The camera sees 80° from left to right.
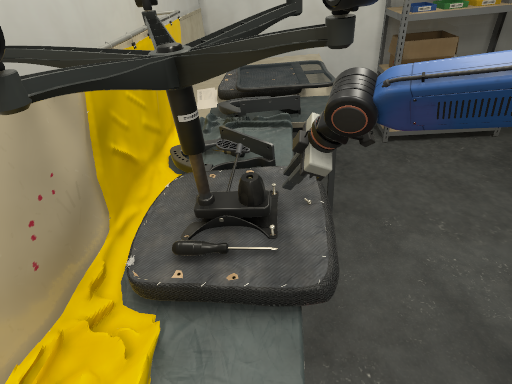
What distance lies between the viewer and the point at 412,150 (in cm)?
243.6

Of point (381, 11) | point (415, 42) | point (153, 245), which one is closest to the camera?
point (153, 245)

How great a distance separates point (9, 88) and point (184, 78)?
0.955 ft

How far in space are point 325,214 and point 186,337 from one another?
0.39m

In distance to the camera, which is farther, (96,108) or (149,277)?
(96,108)

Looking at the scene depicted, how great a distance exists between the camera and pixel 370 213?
1882 mm

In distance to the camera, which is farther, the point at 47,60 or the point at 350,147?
the point at 350,147

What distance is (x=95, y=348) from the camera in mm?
542

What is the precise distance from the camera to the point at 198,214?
0.71 m

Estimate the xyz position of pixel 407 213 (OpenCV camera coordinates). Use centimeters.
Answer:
(92.1, 13.1, 185.0)

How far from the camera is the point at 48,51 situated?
0.51m

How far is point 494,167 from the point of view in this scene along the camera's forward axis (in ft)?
7.03

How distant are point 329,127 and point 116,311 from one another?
547mm

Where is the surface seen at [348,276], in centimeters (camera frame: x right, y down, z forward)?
(46.3, 42.3, 152.2)

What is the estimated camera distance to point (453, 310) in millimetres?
1326

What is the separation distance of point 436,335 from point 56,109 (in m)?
1.51

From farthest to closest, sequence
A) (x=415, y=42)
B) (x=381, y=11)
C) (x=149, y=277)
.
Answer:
(x=381, y=11) → (x=415, y=42) → (x=149, y=277)

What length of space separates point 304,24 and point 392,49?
0.73 m

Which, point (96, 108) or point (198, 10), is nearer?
point (96, 108)

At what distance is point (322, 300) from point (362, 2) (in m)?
0.47

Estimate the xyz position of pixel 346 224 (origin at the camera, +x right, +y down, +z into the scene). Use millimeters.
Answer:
(543, 195, 1824)

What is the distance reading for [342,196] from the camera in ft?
6.71

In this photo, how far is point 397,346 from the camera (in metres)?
1.23
